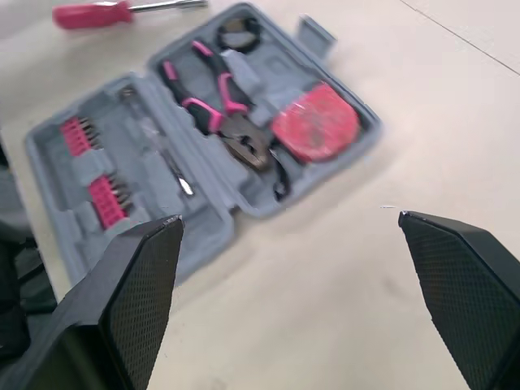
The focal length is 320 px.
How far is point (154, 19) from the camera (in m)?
0.354
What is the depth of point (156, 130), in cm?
27.3
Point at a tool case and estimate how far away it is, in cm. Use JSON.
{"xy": [284, 67], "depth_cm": 28.1}
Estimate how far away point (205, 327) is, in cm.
21.4
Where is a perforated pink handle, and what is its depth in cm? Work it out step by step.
Position in the image: (94, 15)
Edge pixels: (53, 18), (130, 12)
Size in the image = sqrt((130 - 53)**2 + (18 - 12)**2) = 77 px
Actual size ~ 8.8 cm
Depth = focal length * actual size / size in the image = 320 * 8.8 / 77 = 36.6 cm
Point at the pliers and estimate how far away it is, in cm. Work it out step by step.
Position in the image: (246, 142)
Edge pixels: (197, 127), (245, 94)
Size in the image = sqrt((245 - 197)**2 + (127 - 94)**2) = 58 px
Actual size ~ 4.8 cm
Depth = focal length * actual size / size in the image = 320 * 4.8 / 58 = 26.5 cm
